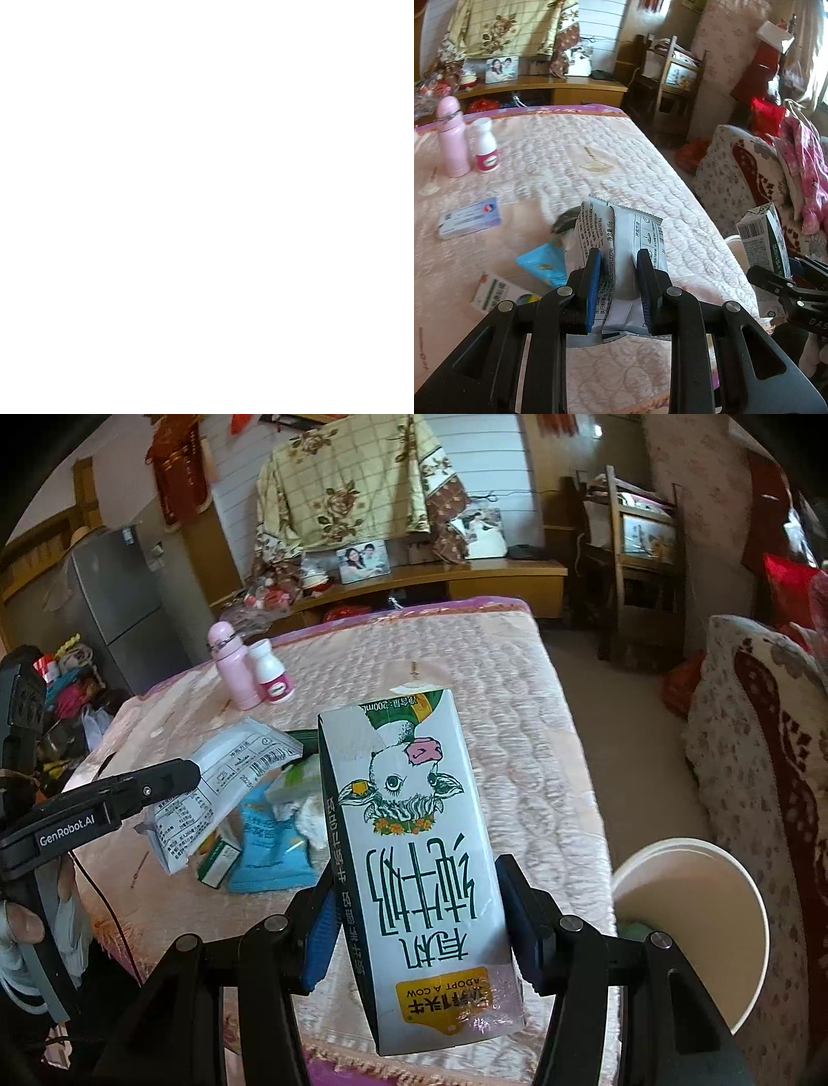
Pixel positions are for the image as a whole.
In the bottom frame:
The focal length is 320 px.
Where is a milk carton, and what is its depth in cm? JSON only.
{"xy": [419, 854], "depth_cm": 8.9}
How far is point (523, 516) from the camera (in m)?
1.131
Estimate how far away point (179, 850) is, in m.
0.141
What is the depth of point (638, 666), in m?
1.075
